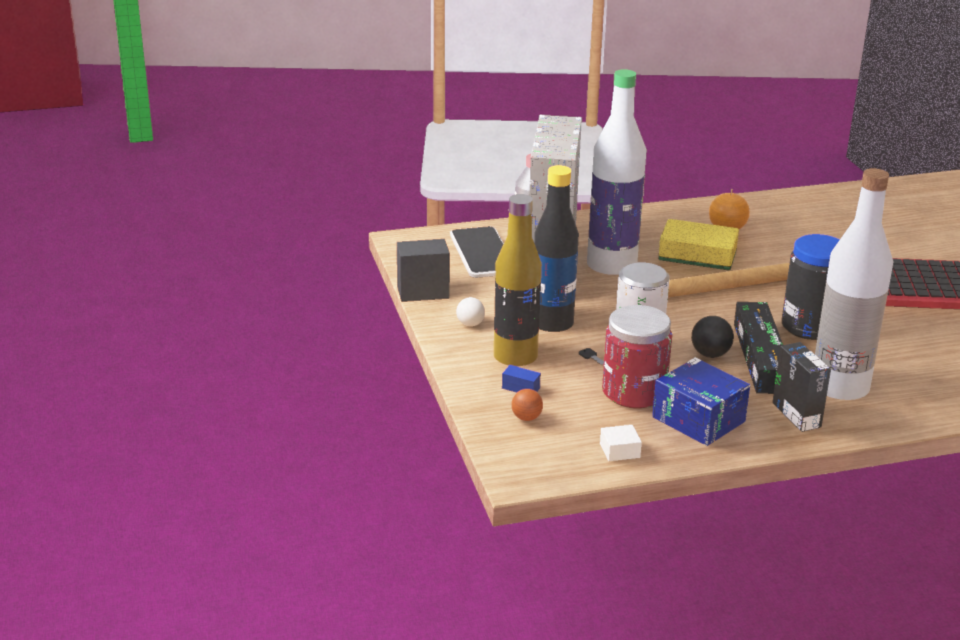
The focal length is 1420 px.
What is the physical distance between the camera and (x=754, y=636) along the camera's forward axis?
8.616ft

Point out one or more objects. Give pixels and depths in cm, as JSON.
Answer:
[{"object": "box", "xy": [801, 386], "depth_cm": 174.6}, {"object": "sponge", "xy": [698, 244], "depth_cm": 212.4}]

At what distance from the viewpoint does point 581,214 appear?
229.0 cm

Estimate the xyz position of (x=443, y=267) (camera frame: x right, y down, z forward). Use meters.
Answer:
(-0.052, -0.074, 2.015)

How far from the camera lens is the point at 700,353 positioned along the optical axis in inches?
74.97

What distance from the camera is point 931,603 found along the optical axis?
106.79 inches

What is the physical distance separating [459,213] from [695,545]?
1582mm

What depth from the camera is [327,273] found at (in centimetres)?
381.6

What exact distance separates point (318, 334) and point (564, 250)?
5.642 ft

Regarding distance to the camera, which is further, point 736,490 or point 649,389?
point 736,490

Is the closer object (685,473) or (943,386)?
(685,473)

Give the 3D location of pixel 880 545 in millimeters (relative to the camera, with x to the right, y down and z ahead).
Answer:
(806, 454, 2861)

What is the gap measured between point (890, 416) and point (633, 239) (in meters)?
0.482

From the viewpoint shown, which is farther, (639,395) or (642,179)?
(642,179)

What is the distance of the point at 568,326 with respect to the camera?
77.64 inches

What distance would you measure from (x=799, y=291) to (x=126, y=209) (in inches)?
104.77

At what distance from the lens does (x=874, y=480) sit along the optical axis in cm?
305.0

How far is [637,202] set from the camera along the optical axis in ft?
6.785
